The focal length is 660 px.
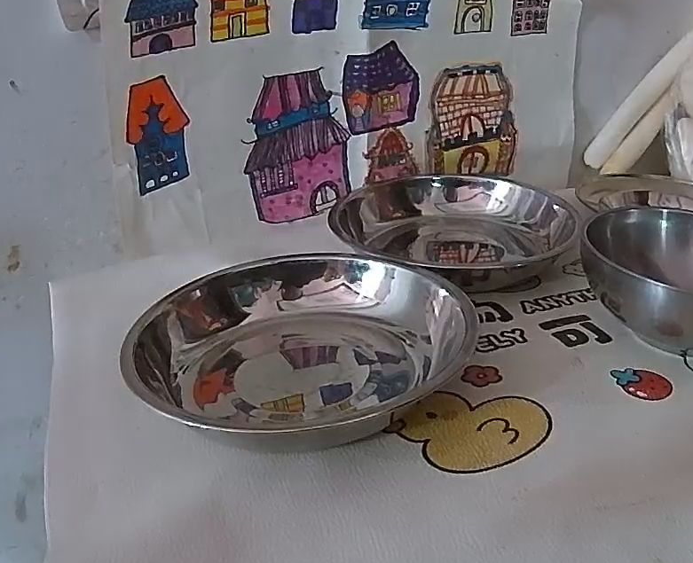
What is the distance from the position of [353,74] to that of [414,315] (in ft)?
0.724

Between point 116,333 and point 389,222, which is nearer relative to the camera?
point 116,333

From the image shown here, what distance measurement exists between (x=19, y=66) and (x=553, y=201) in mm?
368

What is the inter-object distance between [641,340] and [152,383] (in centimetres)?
24.9

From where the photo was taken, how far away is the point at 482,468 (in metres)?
0.249

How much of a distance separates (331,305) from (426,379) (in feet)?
0.371

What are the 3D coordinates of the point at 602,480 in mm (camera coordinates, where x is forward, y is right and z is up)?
(236, 100, -75)

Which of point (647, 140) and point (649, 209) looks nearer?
point (649, 209)

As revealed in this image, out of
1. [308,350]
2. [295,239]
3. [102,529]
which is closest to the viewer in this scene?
[102,529]

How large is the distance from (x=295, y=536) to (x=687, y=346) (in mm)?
210

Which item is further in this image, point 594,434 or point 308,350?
point 308,350

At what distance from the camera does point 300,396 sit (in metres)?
0.287

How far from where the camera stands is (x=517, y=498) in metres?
0.232

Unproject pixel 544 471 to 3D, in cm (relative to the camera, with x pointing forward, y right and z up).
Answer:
(24.4, 7.7, -7.3)

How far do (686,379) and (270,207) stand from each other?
314 mm

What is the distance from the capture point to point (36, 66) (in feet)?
1.298

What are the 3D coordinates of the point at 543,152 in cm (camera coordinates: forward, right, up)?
(54.8, 16.5, 11.5)

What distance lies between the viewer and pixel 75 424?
0.970ft

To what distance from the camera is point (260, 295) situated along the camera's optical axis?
1.191ft

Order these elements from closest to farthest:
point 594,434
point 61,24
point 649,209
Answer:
point 594,434 < point 649,209 < point 61,24

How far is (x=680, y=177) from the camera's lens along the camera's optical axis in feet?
1.778

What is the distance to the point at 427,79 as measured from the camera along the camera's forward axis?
19.56 inches

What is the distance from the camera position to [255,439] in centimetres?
25.4
